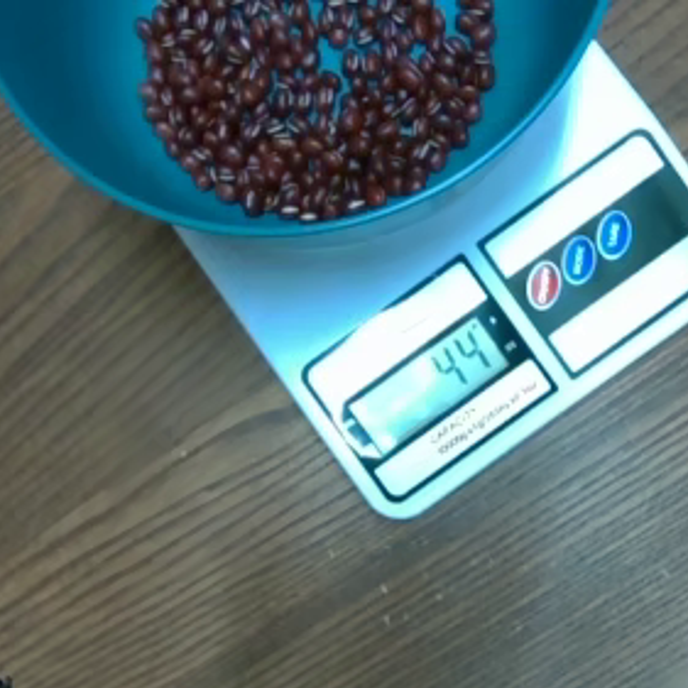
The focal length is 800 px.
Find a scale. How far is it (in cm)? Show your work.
Pixel: (441, 319)
Endpoints: (284, 384), (657, 122)
Apparent size = √((657 − 284)² + (384 − 122)²) = 456 px
Real size ≈ 15.2 cm
Distance from the camera = focal length × real size ÷ apparent size = 800 × 15.2 ÷ 456 = 26.7 cm
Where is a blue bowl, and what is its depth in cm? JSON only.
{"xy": [59, 47], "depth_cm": 22.5}
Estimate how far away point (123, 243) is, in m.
0.29
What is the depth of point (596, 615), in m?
0.28
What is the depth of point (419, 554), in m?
0.28
